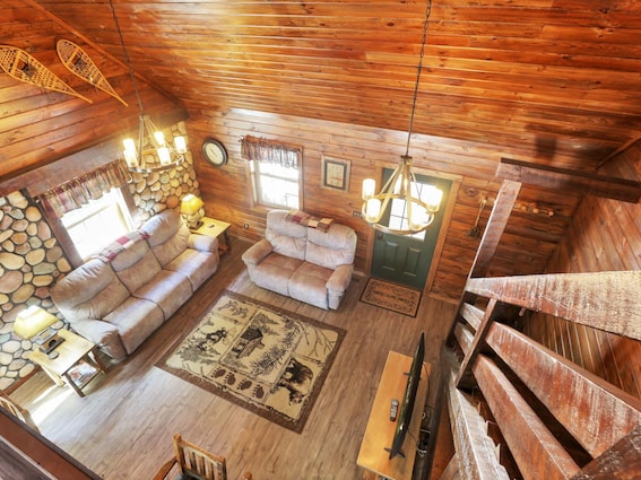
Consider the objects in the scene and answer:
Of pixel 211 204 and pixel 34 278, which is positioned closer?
pixel 34 278

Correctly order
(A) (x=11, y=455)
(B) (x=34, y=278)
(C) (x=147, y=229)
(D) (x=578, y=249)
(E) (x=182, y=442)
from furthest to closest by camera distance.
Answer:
(C) (x=147, y=229) > (B) (x=34, y=278) > (D) (x=578, y=249) > (E) (x=182, y=442) > (A) (x=11, y=455)

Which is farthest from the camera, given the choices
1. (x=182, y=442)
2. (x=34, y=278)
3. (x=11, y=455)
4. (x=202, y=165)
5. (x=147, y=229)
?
(x=202, y=165)

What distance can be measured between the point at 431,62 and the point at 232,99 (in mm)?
2797

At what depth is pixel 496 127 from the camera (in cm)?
312

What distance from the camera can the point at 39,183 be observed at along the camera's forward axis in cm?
336

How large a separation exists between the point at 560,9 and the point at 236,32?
222 centimetres

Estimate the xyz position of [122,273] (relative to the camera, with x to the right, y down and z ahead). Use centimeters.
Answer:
(-254, 44, 429)

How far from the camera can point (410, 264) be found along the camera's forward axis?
4.84 m

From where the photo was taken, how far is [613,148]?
2829 millimetres

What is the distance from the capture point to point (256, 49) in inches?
113

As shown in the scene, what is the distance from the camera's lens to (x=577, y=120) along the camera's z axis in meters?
2.62

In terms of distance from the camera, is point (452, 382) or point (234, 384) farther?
point (234, 384)

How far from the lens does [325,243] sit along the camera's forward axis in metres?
4.80

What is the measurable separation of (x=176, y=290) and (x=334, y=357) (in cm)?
228

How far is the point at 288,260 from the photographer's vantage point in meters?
5.00

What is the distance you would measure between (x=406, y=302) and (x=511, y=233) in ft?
5.48

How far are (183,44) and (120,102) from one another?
1497 millimetres

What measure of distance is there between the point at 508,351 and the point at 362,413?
2357mm

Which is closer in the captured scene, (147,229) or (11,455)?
(11,455)

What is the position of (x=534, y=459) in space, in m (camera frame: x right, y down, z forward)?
(0.69, 0.71, 1.05)

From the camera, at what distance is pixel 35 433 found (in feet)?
3.80

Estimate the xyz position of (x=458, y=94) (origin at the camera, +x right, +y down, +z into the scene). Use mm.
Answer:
(1157, -1222, 2752)
